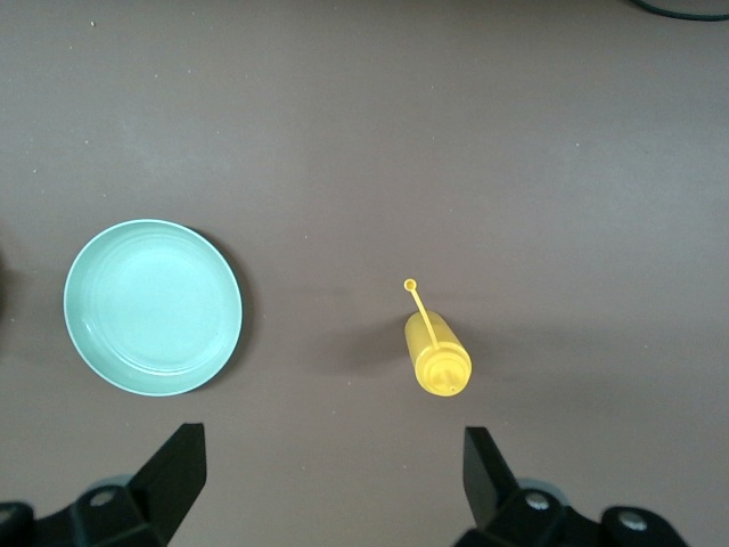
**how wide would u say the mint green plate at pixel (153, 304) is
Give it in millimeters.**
198

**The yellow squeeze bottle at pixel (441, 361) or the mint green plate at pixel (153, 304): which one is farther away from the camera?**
mint green plate

